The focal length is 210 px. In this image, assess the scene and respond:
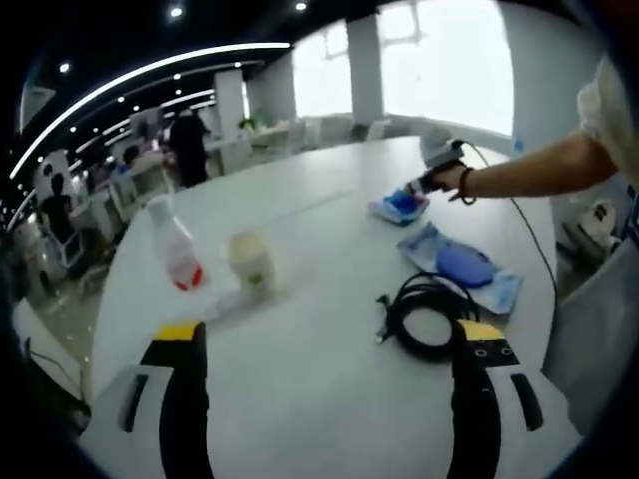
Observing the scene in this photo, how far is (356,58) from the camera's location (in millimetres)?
2249

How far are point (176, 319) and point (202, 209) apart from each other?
0.433 m

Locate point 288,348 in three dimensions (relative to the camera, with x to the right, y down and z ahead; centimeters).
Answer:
(-3.7, 12.7, 22.2)

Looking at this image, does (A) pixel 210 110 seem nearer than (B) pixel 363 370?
No

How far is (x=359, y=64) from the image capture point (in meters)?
2.272

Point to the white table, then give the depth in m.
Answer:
(299, 400), 0.168 m

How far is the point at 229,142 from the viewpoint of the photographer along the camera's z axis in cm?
259.1

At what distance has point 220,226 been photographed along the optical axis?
487 millimetres

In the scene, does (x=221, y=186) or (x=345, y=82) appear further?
(x=345, y=82)

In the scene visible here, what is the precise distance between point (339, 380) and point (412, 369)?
0.079 m

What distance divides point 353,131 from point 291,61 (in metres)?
2.826

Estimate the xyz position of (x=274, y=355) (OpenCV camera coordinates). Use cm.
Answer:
(-5.3, 13.3, 21.5)

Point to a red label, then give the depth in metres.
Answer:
(196, 276), 0.222 metres

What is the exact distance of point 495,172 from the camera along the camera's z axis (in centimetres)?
22.7

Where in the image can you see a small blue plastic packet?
[399, 205]

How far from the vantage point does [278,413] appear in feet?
0.509

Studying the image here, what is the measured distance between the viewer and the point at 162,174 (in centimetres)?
170.4

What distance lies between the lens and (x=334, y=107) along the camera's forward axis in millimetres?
3163

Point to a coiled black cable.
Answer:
(424, 315)

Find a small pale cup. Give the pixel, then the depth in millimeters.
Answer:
(250,262), 251 millimeters

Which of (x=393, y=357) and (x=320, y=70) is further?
(x=320, y=70)

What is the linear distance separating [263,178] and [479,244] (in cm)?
74.2
